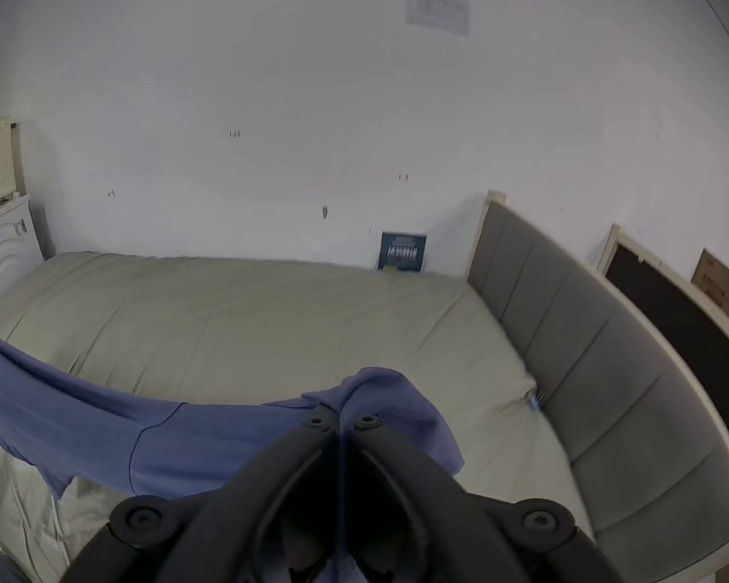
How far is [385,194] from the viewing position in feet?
3.253

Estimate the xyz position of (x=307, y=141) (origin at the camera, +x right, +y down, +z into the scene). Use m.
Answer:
(-0.190, -0.513, 0.872)

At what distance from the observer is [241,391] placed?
0.530 metres

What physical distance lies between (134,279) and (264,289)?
519mm

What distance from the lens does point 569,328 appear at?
509 millimetres

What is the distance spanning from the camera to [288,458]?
0.070m

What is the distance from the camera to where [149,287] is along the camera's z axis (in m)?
0.771

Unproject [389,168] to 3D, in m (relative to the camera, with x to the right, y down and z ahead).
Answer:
(0.092, -0.433, 0.942)

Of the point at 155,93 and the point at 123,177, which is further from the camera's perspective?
the point at 123,177

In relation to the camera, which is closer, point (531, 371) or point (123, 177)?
point (531, 371)

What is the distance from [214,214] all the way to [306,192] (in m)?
0.379

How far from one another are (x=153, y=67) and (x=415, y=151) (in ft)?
3.454

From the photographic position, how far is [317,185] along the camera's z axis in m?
0.959

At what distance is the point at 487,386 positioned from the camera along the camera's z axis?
1.907 ft

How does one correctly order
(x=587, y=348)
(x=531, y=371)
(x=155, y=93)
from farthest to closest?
(x=155, y=93), (x=531, y=371), (x=587, y=348)

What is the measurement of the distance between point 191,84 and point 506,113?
1148 millimetres

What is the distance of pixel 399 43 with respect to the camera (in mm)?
699

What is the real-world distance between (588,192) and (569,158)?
20.8 centimetres

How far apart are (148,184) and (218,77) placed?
518mm

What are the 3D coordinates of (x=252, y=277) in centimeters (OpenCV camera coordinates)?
(-37.4, -4.5, 90.5)

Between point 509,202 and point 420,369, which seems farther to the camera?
point 509,202

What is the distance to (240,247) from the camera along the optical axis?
1.063 m

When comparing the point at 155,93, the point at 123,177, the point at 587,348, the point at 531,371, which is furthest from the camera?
the point at 123,177
